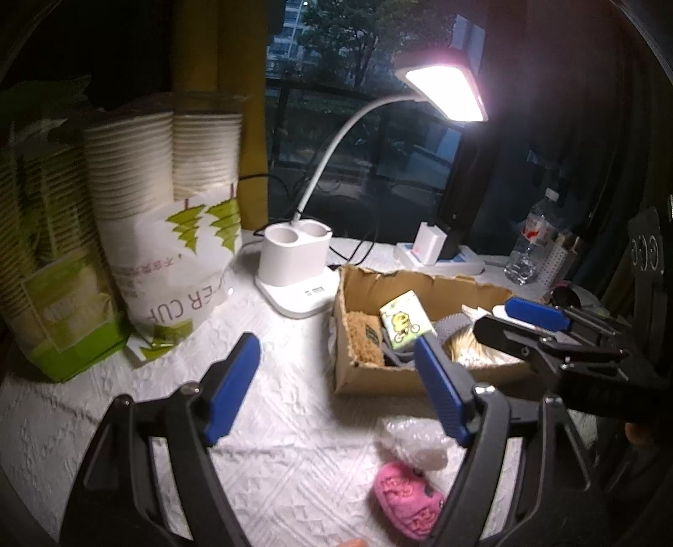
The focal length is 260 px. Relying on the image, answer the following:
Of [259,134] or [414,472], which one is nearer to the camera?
[414,472]

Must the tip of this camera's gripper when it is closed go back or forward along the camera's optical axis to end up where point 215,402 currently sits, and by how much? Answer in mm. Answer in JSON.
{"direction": "back", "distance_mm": 62}

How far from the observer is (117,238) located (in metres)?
0.14

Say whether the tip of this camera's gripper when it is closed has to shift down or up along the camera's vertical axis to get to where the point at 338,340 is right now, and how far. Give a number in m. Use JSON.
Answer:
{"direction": "down", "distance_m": 0.027}

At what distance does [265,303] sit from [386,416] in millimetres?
184

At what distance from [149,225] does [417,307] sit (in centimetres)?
26.4

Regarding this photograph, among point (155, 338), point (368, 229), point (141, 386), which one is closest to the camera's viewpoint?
point (141, 386)

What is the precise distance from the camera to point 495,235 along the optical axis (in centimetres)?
62.0

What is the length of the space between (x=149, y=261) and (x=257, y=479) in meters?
0.18

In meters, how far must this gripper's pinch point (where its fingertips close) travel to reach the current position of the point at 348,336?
0.07

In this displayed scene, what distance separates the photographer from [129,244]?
0.468ft

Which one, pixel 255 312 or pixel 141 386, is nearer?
pixel 141 386

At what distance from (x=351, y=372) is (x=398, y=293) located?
0.14m

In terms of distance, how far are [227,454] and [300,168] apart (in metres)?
0.43

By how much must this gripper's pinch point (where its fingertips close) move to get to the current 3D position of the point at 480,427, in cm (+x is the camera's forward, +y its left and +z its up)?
(-7.5, -4.2, -1.0)

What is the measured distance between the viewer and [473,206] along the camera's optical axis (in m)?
0.53

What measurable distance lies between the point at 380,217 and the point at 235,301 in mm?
349

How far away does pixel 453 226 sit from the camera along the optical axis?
1.309 ft

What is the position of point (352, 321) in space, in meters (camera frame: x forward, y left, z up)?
(0.232, -0.016, -0.045)

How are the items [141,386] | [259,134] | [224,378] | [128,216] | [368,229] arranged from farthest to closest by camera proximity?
[368,229], [259,134], [141,386], [128,216], [224,378]

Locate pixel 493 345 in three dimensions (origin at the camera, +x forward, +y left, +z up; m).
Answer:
(0.129, -0.095, -0.044)

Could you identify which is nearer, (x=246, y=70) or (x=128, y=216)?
(x=128, y=216)

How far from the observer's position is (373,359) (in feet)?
0.69

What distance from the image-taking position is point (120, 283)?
0.16 meters

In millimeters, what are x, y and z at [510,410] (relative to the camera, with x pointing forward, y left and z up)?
(58, -55, -44)

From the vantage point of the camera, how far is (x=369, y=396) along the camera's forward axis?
0.714 feet

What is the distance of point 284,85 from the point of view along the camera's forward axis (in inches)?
14.11
